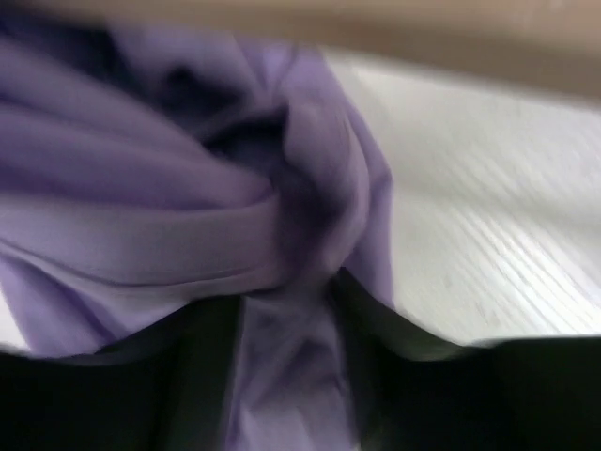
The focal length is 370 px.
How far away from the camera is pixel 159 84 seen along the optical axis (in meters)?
0.163

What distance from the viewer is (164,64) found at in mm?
161

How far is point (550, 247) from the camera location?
14.0 cm

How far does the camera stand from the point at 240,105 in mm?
154

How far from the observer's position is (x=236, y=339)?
0.120 meters

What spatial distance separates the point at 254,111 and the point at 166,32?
0.055 meters

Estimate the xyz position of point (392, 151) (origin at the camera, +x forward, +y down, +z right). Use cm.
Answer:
(15.4, -3.2, 3.7)

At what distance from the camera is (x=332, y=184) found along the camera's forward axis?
0.469 ft

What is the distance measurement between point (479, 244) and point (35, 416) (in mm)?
147

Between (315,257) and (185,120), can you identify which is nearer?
(315,257)

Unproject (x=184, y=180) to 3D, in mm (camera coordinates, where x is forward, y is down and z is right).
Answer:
(137, -18, -44)

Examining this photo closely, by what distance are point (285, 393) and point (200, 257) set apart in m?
0.067

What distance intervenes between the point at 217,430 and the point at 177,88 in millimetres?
136

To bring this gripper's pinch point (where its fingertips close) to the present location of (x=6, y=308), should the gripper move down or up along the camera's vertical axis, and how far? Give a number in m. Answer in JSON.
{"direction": "down", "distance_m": 0.025}

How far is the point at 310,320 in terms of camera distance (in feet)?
0.475

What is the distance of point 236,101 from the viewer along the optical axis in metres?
0.156

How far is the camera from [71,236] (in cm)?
13.1

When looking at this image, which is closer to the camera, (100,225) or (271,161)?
(100,225)

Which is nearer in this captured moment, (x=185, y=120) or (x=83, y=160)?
(x=83, y=160)

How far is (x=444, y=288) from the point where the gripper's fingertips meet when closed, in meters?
0.063

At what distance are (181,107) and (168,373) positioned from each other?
13.1cm

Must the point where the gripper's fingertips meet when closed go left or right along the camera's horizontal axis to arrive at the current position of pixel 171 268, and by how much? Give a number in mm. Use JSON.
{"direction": "left", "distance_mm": 41}

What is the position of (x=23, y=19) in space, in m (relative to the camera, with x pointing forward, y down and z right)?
(0.157, -0.089, -0.119)

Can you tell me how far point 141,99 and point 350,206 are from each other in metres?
0.105

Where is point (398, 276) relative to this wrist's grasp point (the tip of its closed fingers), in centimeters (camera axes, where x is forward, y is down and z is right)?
(0.5, 0.1, 4.5)
